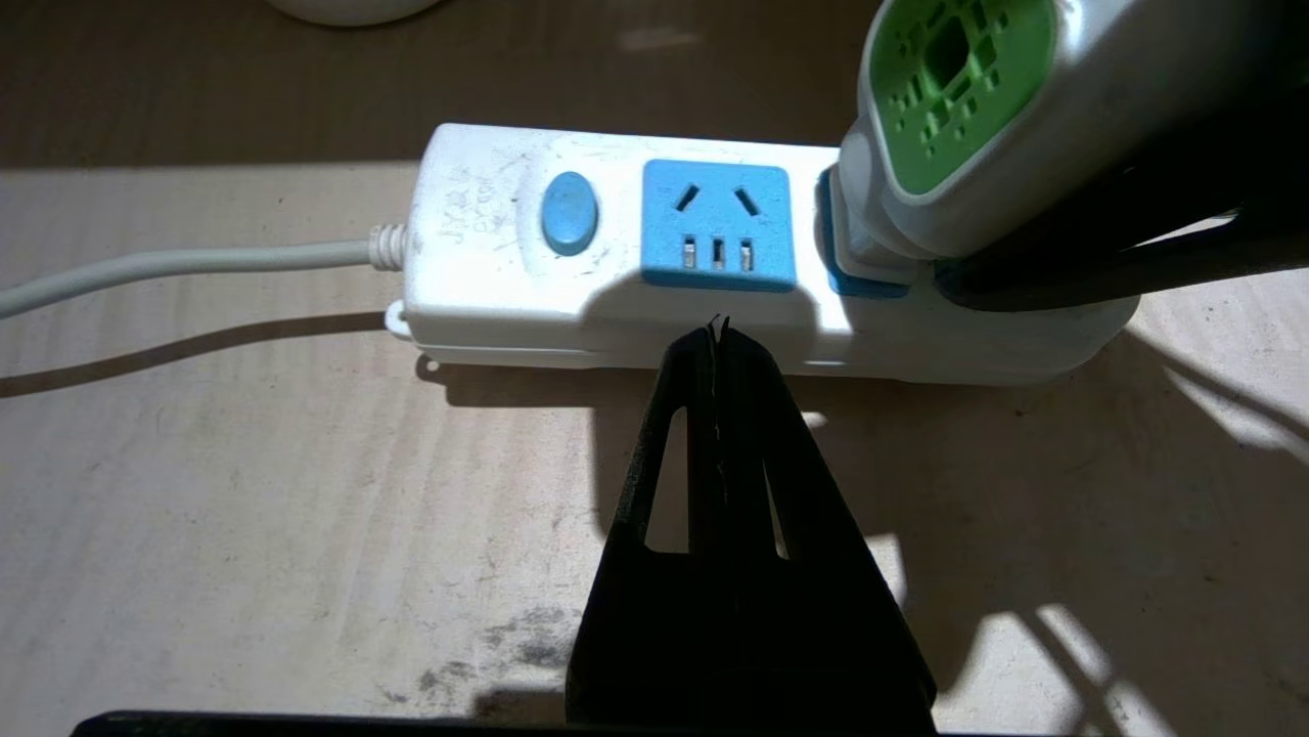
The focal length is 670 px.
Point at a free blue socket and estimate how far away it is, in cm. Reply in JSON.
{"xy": [717, 224], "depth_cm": 13.3}
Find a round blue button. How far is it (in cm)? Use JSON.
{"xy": [570, 212], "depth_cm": 13.4}
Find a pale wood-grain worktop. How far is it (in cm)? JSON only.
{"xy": [307, 512], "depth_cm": 16.7}
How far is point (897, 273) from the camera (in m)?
0.136
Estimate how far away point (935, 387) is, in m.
0.184
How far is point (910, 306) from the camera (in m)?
0.142
